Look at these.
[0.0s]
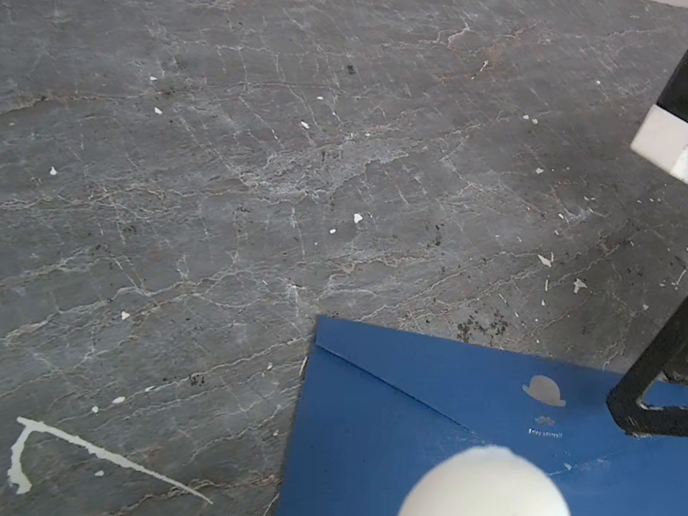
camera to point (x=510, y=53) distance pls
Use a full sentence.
Point (x=510, y=53) is at a depth of 0.404 m.
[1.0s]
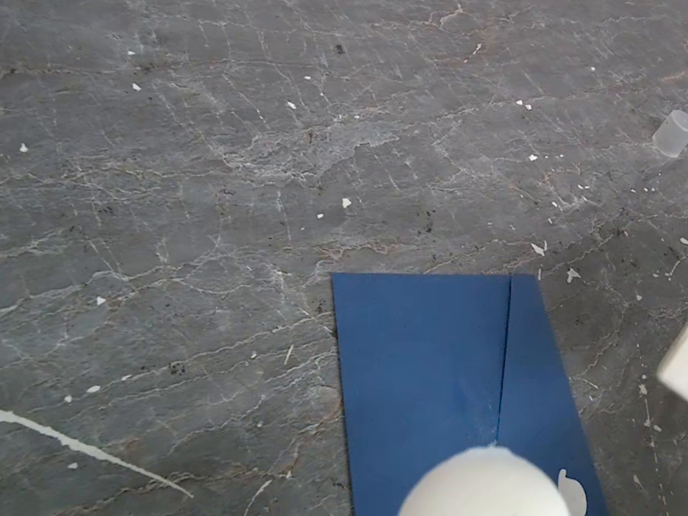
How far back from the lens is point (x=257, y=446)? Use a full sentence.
The range from the camera to point (x=257, y=446) is 0.197 m.
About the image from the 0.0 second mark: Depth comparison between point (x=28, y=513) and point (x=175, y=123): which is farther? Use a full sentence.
Measured from the camera, the farther of point (x=28, y=513) and point (x=175, y=123) is point (x=175, y=123).
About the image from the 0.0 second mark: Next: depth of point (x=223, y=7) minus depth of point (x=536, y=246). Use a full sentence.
Point (x=223, y=7) sits deeper in the scene than point (x=536, y=246), by 0.086 m.
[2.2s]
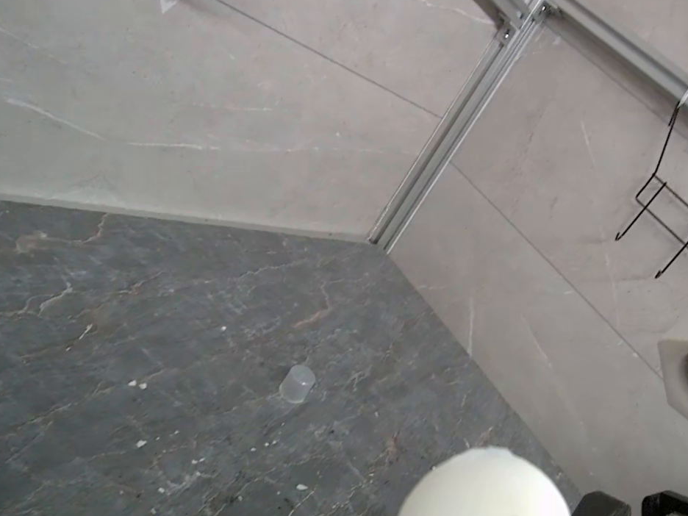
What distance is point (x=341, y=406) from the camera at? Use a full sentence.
From the lens, point (x=341, y=406) is about 0.532 m away.
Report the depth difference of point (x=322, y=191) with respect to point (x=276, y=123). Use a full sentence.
How much farther point (x=322, y=191) is than point (x=276, y=123) from the camera: 0.115 m.
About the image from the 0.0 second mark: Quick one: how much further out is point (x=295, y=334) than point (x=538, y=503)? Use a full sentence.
Seen from the camera, point (x=295, y=334) lies further off than point (x=538, y=503) by about 0.177 m.
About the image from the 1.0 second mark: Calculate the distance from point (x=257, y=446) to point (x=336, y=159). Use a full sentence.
Going straight from point (x=257, y=446) to point (x=336, y=159) covers 0.151 m.
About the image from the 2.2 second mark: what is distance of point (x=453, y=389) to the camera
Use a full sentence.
Relative to the camera, point (x=453, y=389) sits at a depth of 0.656 m.
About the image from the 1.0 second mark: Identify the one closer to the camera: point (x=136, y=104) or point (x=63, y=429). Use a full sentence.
Comparing point (x=136, y=104) with point (x=63, y=429), the nearer to the camera is point (x=63, y=429).
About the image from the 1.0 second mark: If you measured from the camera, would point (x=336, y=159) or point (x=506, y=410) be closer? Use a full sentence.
The nearer to the camera, of point (x=336, y=159) and point (x=506, y=410), is point (x=506, y=410).
